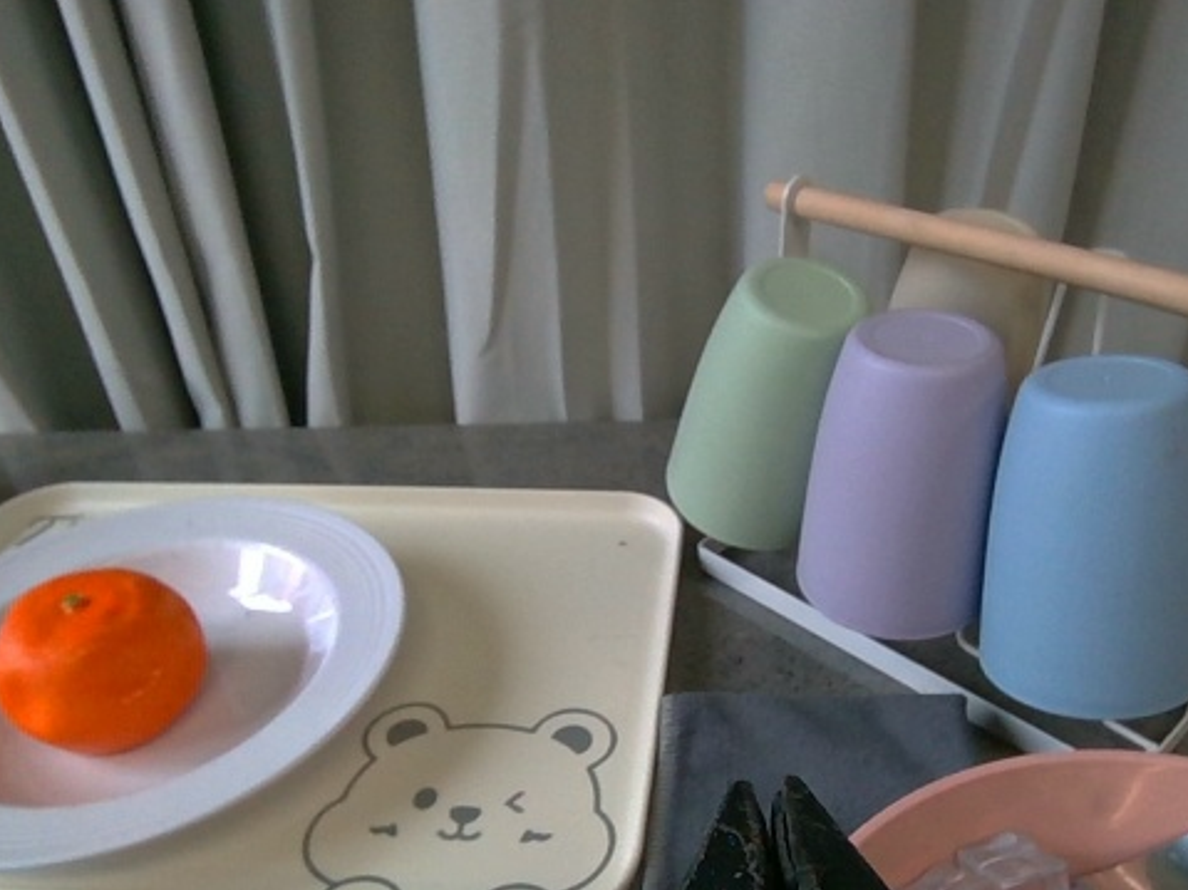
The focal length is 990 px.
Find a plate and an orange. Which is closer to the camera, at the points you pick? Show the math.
Plate: at (293, 588), depth ≈ 46.0 cm
Orange: at (100, 650), depth ≈ 36.8 cm
Depths: 36.8 < 46.0
Closer to the camera: orange
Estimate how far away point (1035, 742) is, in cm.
37.8
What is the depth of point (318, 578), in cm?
44.9
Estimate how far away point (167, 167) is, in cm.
53.3
